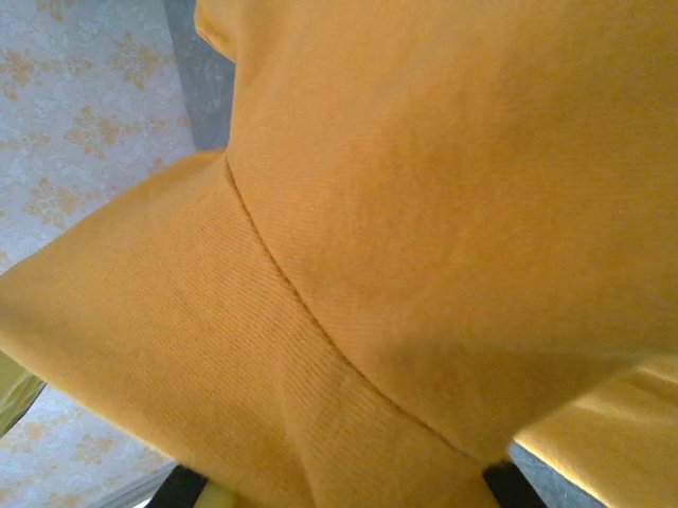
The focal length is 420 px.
Tell me if the spot at (134, 473) is farther away than the spot at (51, 461). (yes/no) yes
How far back from the lens is the spot at (46, 171)? Tell me briefly. I'd estimate 44.7 cm.
How much distance separates the camera from the spot at (635, 404)? Tell me briefly. Estimated at 12.2 cm.
Could you tell me how far apart the spot at (635, 404) and the spot at (46, 171) really are? Tell me briefly. Estimated: 54.0 cm.
Camera-to-spot at (100, 148) range? Tell me briefly. It's about 46.5 cm away.
Can you measure the spot at (36, 120) to the spot at (134, 473)? Tell me briefly. 48.7 cm or so.
Find the depth of the spot at (75, 59). Tell me briefly. Maybe 43.1 cm.
